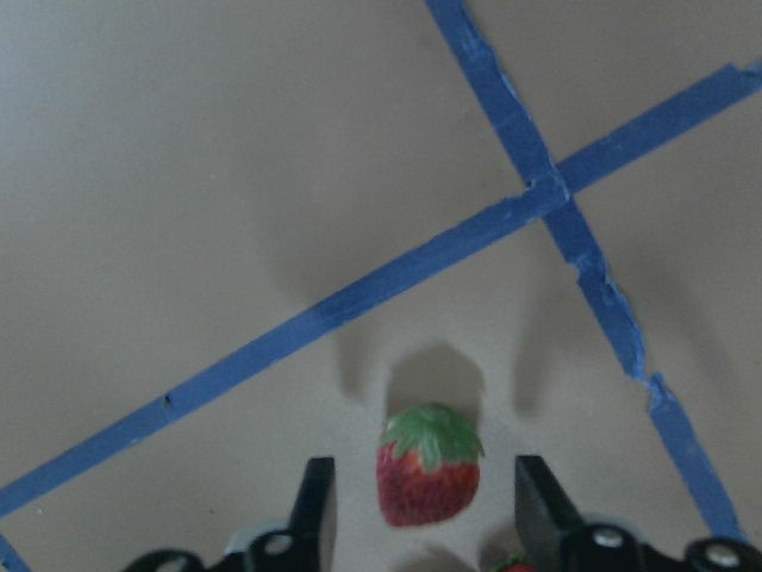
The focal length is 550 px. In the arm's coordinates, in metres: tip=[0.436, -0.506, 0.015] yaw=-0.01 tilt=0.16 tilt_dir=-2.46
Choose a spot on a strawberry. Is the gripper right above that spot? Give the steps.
Strawberry: at (430, 446)
Where the gripper would land: (424, 487)
Error right in the picture ≈ 0.001 m
Error up in the picture ≈ 0.013 m
Picture right, in the arm's axes = (cos(yaw), sin(yaw)) = (cos(-0.01), sin(-0.01)) = (1.000, -0.010)
Picture up, in the arm's axes = (-sin(yaw), cos(yaw)) = (0.010, 1.000)
Move = error right × picture right + error up × picture up = 0.001 × (1.000, -0.010) + 0.013 × (0.010, 1.000) = (0.001, 0.013) m
Goal = tip + move = (0.436, -0.506) + (0.001, 0.013) = (0.437, -0.493) m
Distance to move = √(0.001² + 0.013²) = 0.013 m
Lined up (within 0.02 m)? 0.013 < 0.02, so yes
